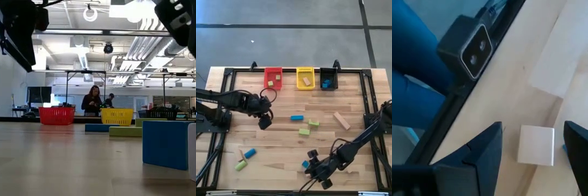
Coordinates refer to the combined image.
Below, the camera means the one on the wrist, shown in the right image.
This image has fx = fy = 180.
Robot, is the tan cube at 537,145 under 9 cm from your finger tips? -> Yes.
